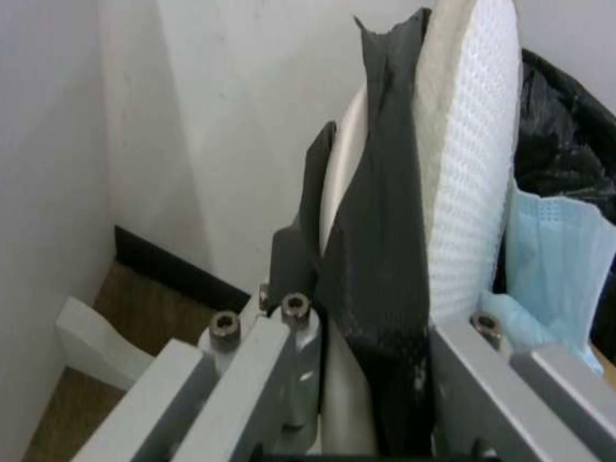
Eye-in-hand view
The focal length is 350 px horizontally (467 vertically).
Query: How far from the camera would you say pixel 349,309 is? No need to be exact. Use a full sentence.
Result: The distance between the lens and pixel 349,309 is 9 cm.
Query: Where along the depth axis is pixel 64,383, counting from the camera? No need to be exact. Use a full sentence.
Result: The depth of pixel 64,383 is 37 cm.
Query: Tell me how far it is between pixel 399,364 and pixel 528,374. No need to be exact. Use a full sentence.
Result: A string stretched from pixel 399,364 to pixel 528,374 would measure 3 cm.
Query: Hey, which is nearer the camera, pixel 285,137 or pixel 127,440? Use a full sentence.
Result: The nearer to the camera, of pixel 285,137 and pixel 127,440, is pixel 127,440.
Query: What distance separates pixel 285,137 from pixel 349,309? No need to be exact. Use a full sentence.
Result: Pixel 285,137 and pixel 349,309 are 21 cm apart.
Query: Give the depth of pixel 100,72 relative to the camera. No need to be exact. Use a full sentence.
Result: The camera is separated from pixel 100,72 by 24 cm.
Query: Please tell me the depth of pixel 399,364 as seen from the camera. No need to be exact. Use a full sentence.
Result: Pixel 399,364 is at a depth of 9 cm.
